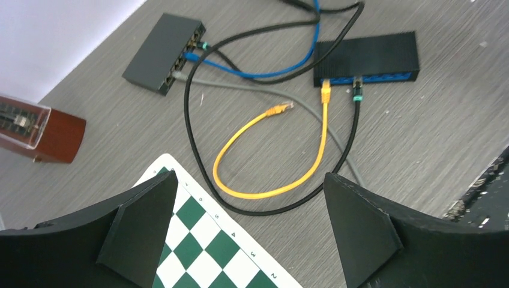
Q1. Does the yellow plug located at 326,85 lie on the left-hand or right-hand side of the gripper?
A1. The answer is right.

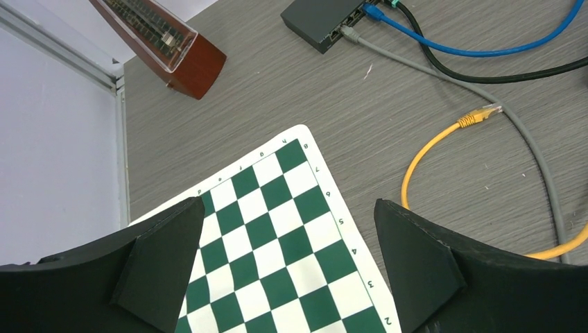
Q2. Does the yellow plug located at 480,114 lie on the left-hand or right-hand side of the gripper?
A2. The answer is right.

